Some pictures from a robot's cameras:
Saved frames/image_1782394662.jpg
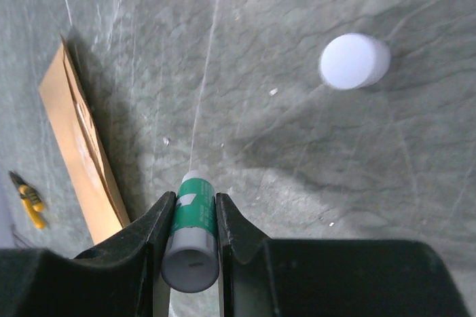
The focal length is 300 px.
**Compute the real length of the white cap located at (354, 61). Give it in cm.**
Maybe 2.7 centimetres.

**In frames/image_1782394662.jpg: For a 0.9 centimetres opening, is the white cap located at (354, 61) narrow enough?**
No.

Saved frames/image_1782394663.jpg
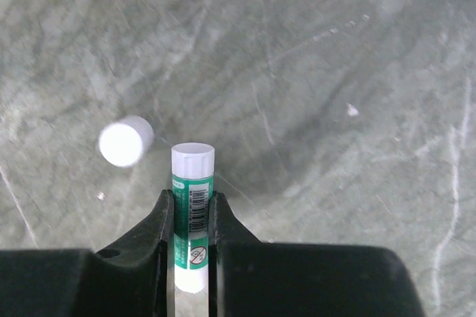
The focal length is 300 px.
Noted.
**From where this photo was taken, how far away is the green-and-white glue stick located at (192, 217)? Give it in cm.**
Its depth is about 13.7 centimetres.

